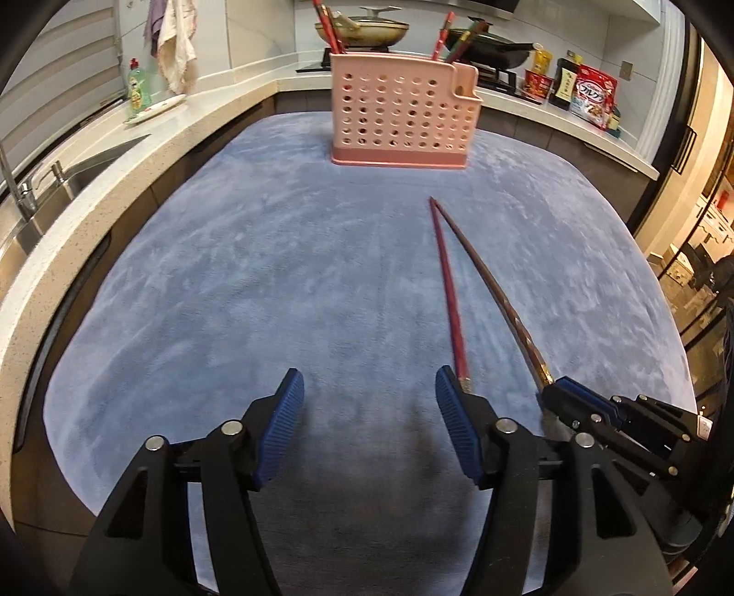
| distance camera to the brown chopstick seen at (496, 293) | 21.5 centimetres |
| distance camera to the red chopstick seen at (450, 293) | 21.0 centimetres |
| distance camera to the basket seen at (399, 119) | 28.3 centimetres |
| distance camera to the blue mat seen at (229, 274) | 21.2 centimetres |
| distance camera to point (497, 377) | 17.2 centimetres |
| distance camera to point (269, 130) | 41.4 centimetres |
| est. distance the brown chopstick seen at (496, 293) to the basket seen at (399, 119) | 22.7 centimetres |
